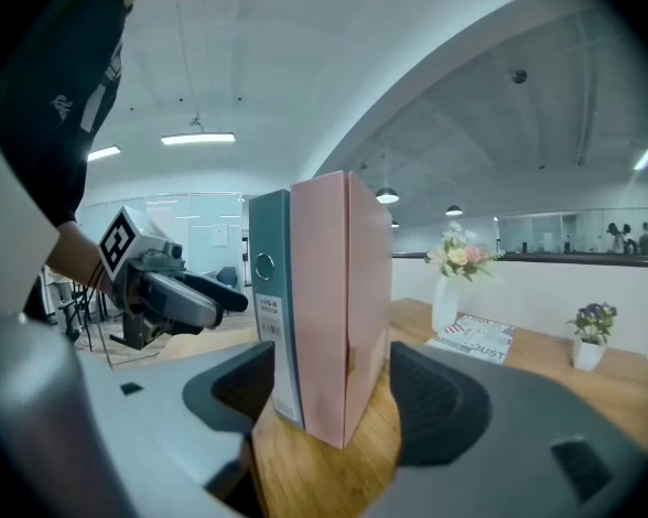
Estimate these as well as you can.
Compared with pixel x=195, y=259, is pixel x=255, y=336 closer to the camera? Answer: yep
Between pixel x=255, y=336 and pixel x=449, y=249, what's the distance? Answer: 0.60 m
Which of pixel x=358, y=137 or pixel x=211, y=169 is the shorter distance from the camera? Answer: pixel x=358, y=137
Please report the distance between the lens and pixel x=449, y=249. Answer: 0.36 m
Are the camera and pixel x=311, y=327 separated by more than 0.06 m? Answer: yep
